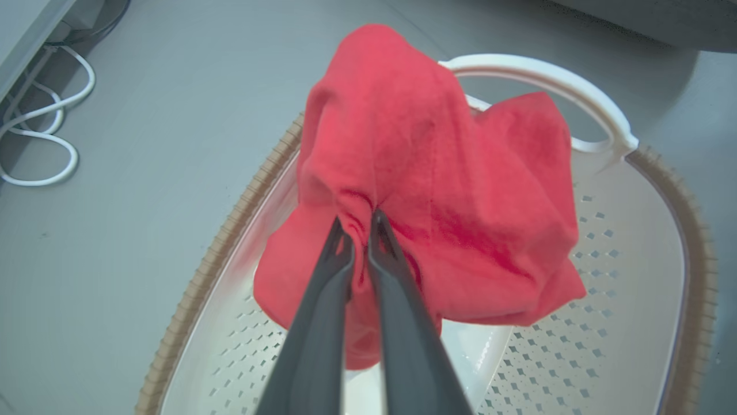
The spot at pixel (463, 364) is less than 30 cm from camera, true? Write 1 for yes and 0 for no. 1
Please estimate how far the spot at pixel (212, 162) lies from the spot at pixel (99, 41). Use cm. approx. 29.0 cm
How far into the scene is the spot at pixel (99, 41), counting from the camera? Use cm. approx. 39.6 cm
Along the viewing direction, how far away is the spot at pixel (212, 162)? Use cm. approx. 34.1 cm
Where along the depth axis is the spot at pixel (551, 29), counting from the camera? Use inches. approx. 13.3 in
